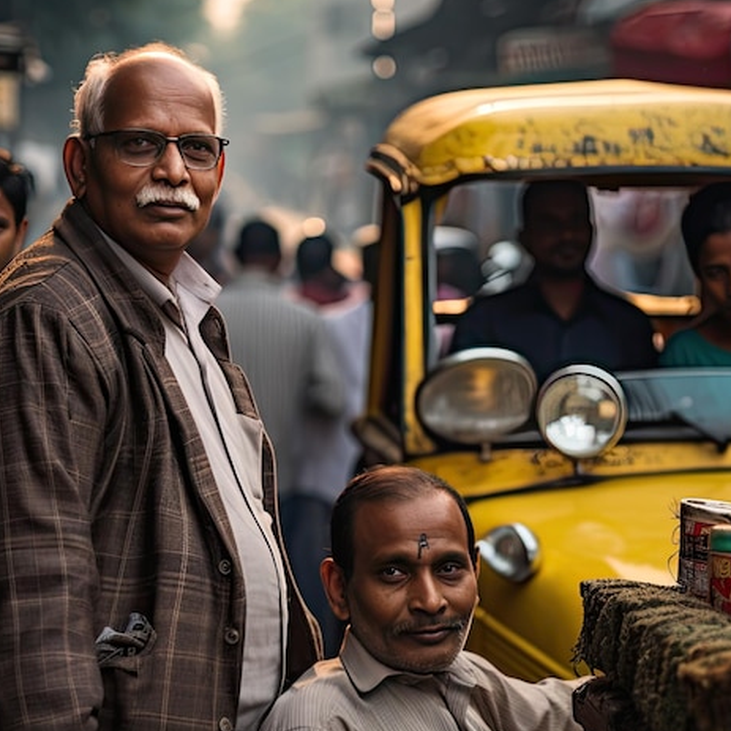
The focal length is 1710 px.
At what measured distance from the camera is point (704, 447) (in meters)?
4.62

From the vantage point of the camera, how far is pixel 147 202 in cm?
310

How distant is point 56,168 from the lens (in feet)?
122

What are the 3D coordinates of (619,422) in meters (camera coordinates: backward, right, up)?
(-4.54, 0.67, -0.15)

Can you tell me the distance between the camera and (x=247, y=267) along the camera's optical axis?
315 inches

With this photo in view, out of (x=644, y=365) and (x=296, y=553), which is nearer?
(x=644, y=365)

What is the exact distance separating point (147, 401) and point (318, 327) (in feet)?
14.9

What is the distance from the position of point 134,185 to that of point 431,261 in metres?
2.02

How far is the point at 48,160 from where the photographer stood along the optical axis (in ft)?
105

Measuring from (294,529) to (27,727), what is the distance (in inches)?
196

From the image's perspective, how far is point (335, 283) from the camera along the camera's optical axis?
11165 mm

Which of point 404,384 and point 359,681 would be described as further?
point 404,384

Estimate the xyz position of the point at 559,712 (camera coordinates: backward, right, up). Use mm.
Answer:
(-3350, 381, -681)

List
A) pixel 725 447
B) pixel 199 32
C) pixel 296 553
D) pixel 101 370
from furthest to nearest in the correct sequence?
pixel 199 32, pixel 296 553, pixel 725 447, pixel 101 370

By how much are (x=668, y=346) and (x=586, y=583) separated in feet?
6.80

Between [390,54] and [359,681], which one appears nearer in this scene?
[359,681]

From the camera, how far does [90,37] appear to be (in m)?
28.0

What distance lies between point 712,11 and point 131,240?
9.41 meters

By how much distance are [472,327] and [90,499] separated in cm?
239

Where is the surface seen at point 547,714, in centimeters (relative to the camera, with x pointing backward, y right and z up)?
(-334, 35, -68)

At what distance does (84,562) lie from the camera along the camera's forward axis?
2807mm

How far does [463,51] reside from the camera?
81.5 feet

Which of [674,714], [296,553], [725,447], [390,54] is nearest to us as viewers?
[674,714]
